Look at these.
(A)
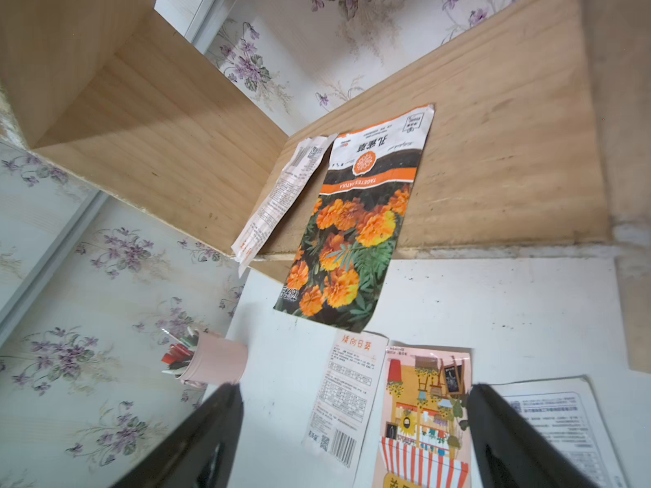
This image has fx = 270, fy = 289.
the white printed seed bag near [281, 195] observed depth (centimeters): 33
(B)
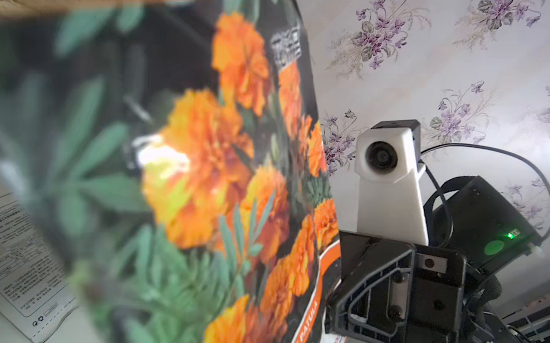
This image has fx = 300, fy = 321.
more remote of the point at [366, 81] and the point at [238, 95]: point at [366, 81]
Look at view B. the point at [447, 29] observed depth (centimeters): 64
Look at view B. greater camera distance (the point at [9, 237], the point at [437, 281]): point at [9, 237]
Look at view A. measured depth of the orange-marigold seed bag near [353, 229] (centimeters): 20
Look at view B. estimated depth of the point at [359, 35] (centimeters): 68
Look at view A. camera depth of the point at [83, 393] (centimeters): 62
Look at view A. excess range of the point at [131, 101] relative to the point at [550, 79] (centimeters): 18
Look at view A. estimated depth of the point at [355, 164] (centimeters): 24
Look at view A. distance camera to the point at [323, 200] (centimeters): 25
